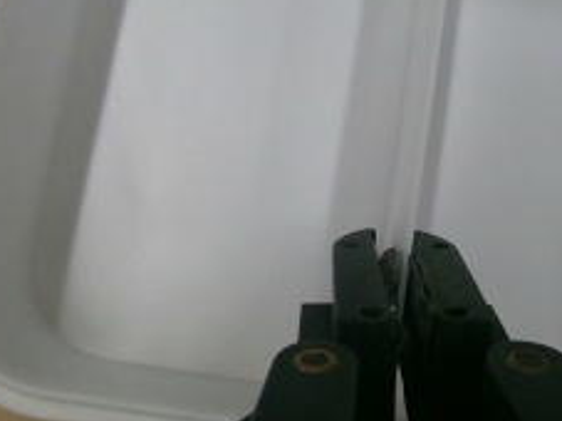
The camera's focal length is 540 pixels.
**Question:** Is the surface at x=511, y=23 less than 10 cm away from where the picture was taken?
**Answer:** no

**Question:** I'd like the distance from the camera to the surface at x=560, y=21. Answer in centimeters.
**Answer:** 19.7 cm

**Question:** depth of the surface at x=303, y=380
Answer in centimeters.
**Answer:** 6.9 cm

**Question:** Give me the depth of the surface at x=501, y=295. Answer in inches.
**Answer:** 7.0 in

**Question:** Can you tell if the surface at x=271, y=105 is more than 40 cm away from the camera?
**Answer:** no

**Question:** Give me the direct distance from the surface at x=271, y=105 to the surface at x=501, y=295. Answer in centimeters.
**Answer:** 10.4 cm

